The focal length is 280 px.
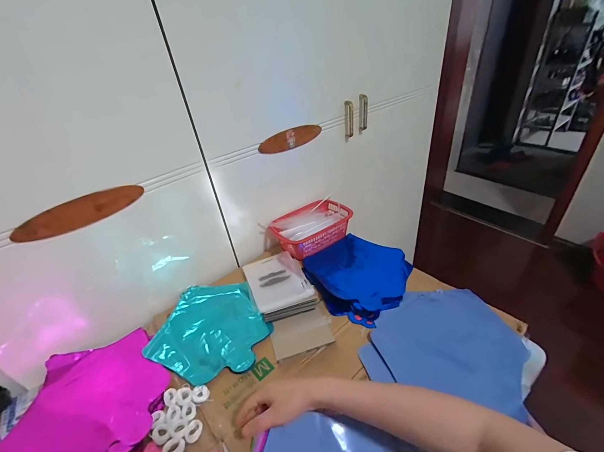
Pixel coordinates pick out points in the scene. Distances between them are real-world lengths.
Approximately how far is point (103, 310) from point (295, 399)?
1.466 feet

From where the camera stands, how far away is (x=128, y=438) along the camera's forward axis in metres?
0.441

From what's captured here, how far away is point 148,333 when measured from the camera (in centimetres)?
61.5

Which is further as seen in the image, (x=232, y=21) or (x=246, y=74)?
(x=246, y=74)

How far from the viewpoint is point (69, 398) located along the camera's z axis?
51.0 centimetres

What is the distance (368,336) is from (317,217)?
0.368 metres

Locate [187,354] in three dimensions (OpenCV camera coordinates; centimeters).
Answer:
(-21.6, 24.3, 54.6)

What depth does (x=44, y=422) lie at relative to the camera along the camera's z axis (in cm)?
48.5

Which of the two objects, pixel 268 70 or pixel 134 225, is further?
pixel 268 70

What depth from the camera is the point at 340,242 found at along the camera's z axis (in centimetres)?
80.3

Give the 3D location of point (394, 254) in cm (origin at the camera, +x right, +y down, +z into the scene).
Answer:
(23.9, 7.4, 72.2)

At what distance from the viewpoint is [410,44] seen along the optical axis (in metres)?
0.758

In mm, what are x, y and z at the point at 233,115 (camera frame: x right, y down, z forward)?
(-178, -292, 758)

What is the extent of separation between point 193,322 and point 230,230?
0.767 feet

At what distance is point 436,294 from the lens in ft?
1.969

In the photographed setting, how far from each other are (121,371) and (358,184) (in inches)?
46.12

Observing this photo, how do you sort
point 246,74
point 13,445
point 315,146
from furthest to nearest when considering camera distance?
point 315,146 → point 246,74 → point 13,445

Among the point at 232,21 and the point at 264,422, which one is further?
the point at 232,21

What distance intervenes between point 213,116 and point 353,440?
745mm

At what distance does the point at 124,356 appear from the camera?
557 mm

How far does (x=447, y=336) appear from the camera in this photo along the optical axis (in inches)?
20.64

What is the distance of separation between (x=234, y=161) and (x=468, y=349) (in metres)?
0.612

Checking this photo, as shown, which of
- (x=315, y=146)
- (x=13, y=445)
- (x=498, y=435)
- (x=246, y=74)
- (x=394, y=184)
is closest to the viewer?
(x=498, y=435)
